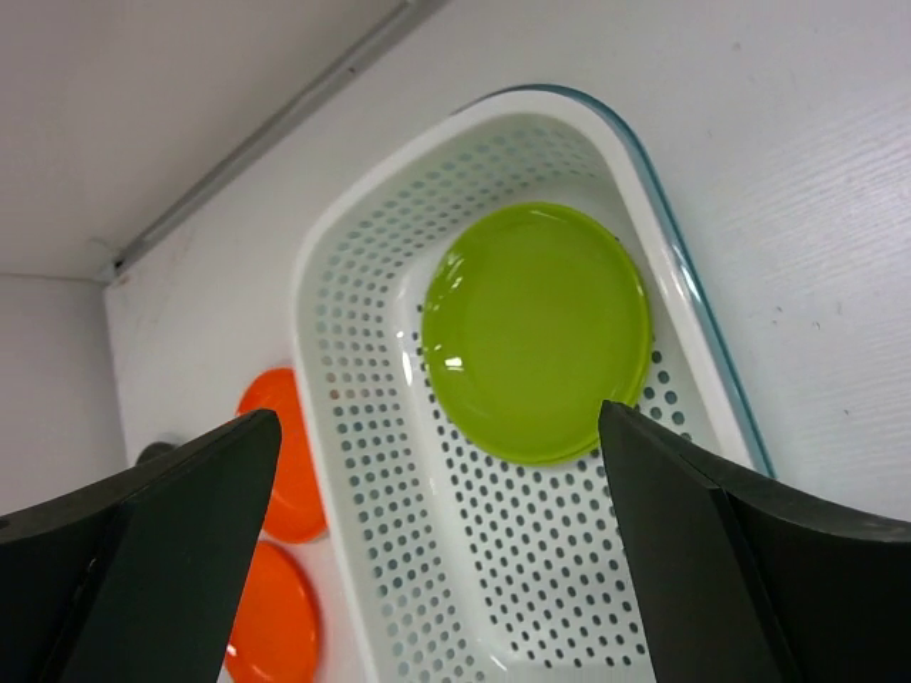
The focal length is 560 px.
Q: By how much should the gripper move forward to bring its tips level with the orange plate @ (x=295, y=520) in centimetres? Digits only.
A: 11.7
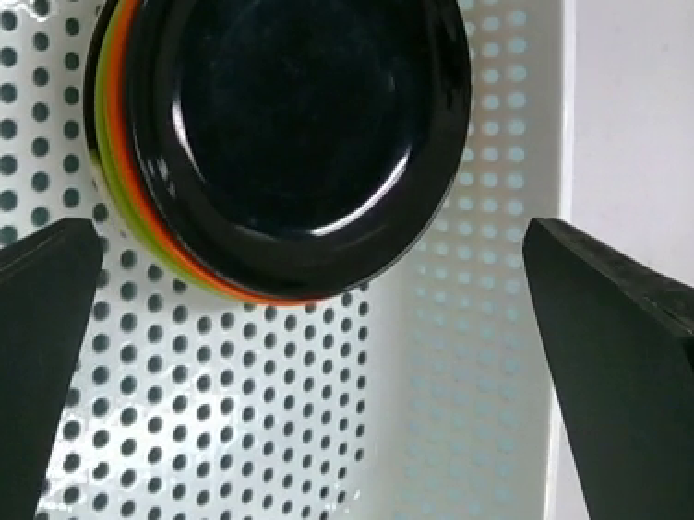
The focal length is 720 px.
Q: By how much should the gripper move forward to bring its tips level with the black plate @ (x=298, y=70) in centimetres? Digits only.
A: 10.3
